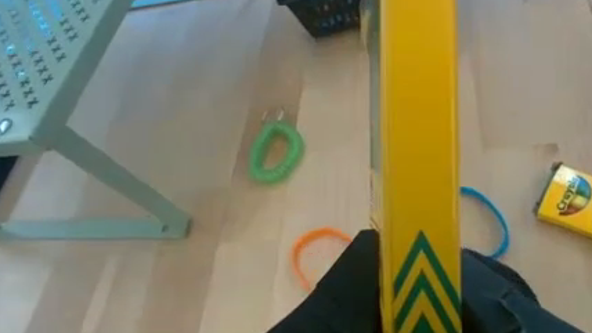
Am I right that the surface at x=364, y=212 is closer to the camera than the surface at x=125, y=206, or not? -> yes
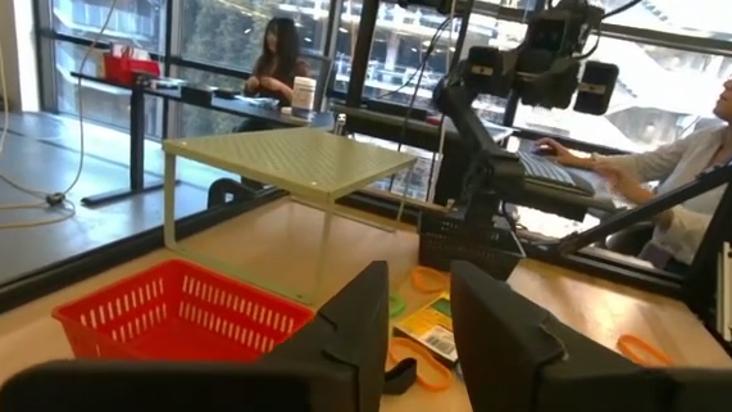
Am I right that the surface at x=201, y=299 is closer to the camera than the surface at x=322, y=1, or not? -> yes
